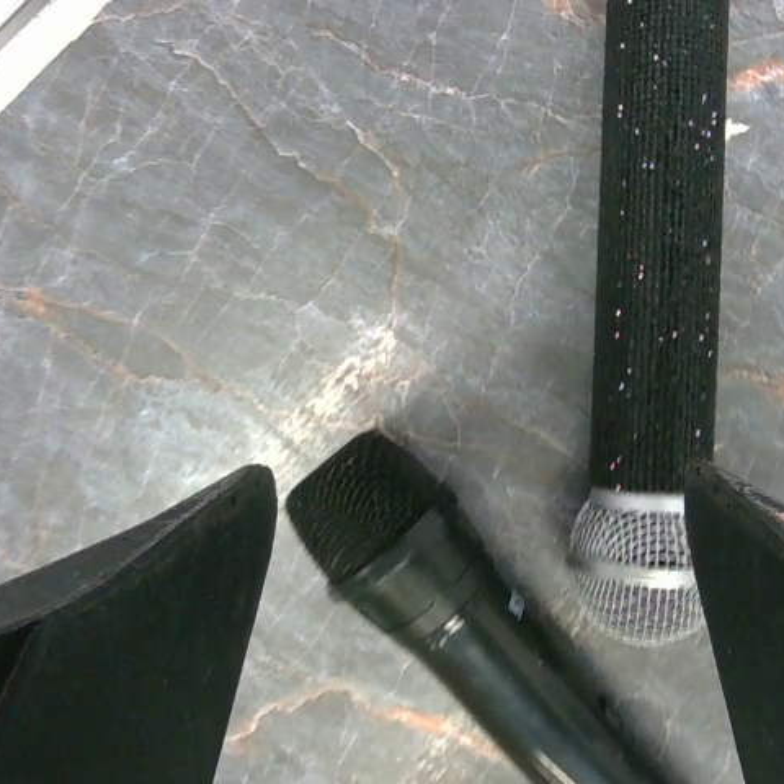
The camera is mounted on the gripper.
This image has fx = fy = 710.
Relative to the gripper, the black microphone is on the left.
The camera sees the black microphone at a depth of 200 mm.
